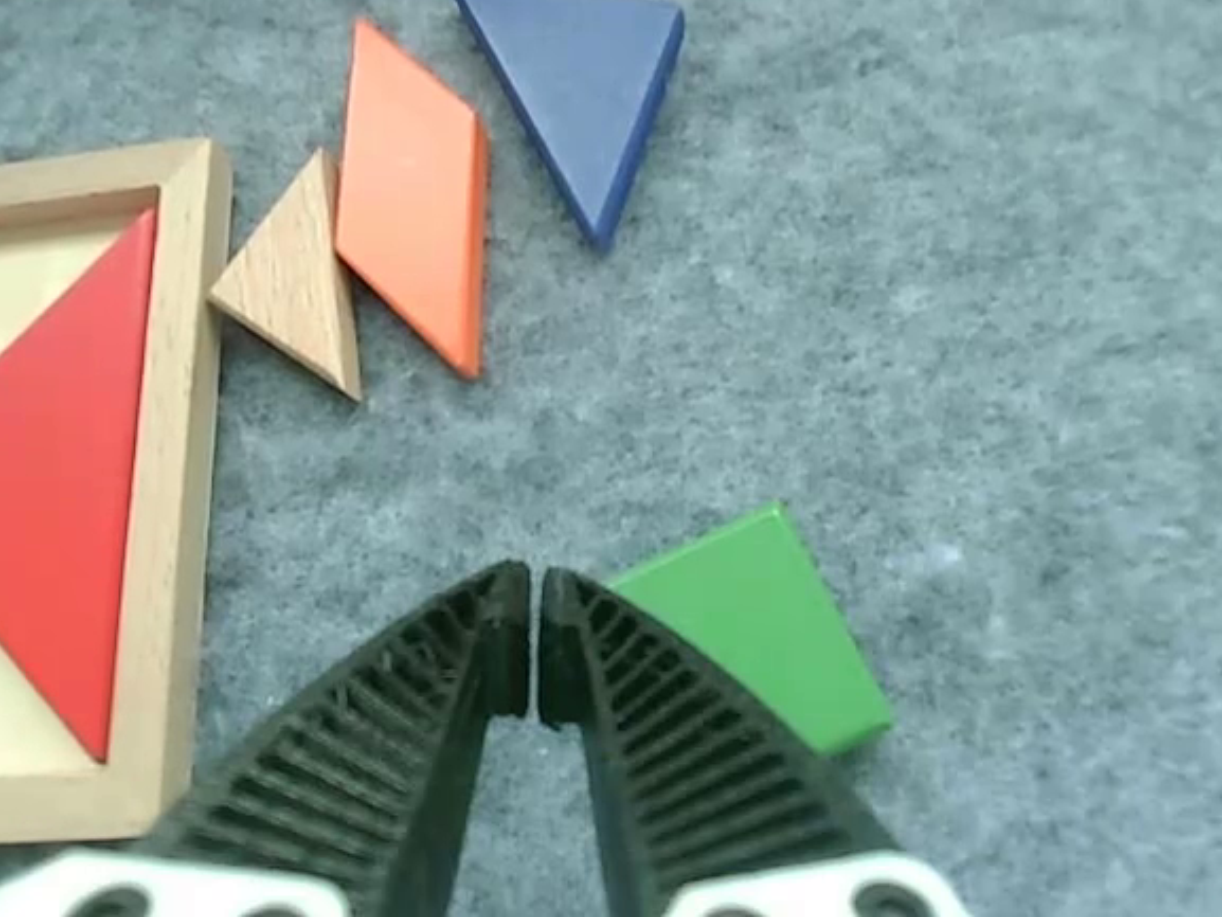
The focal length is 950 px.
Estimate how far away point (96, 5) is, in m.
0.205
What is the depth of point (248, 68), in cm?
19.3
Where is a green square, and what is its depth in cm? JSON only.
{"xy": [744, 594], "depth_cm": 13.8}
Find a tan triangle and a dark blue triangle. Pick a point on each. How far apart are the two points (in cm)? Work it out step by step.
Tan triangle: at (286, 286), depth ≈ 16.5 cm
Dark blue triangle: at (583, 60), depth ≈ 16.9 cm
Gap in the image plane ≈ 6.5 cm
Depth gap = 16.9 − 16.5 = 0.4 cm
Distance = √(gap in the image plane² + depth gap²) = √(6.5² + 0.4²) = 6.5 cm
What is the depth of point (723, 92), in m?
0.175
